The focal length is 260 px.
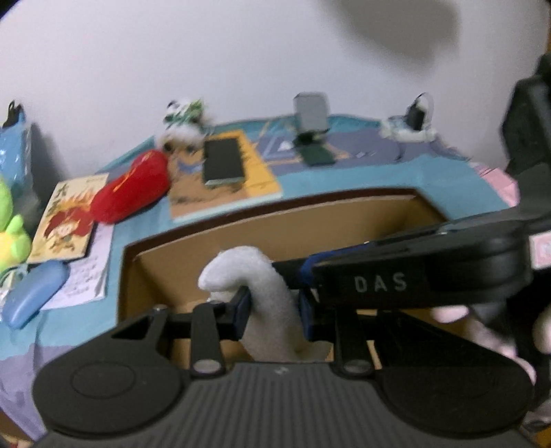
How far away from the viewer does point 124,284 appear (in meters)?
0.168

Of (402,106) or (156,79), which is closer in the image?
(156,79)

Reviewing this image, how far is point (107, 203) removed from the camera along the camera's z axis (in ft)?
1.099

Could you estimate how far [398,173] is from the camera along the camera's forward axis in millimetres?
485

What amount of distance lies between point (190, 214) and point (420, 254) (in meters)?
0.350

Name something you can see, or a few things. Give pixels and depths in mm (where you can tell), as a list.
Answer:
- open cardboard box [275,224]: 248 mm
- white fleece soft toy [265,296]: 136 mm
- green frog plush [7,227]
- red plush [132,190]: 354 mm
- panda plush [182,127]: 446 mm

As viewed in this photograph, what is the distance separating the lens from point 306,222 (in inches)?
10.26

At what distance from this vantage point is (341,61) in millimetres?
509

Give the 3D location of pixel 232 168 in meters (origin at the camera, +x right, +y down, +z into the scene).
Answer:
(-0.090, -0.106, 0.440)

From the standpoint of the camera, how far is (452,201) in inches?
17.35

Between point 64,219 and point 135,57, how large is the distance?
1.112 ft

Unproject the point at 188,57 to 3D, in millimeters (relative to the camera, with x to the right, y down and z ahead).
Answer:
(-191, -345, 406)

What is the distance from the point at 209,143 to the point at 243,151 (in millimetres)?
79

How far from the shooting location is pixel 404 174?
48.4 cm

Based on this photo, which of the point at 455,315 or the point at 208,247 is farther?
the point at 208,247

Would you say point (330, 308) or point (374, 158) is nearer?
point (330, 308)

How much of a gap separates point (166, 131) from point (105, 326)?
369mm

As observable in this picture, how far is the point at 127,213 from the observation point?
36.2cm
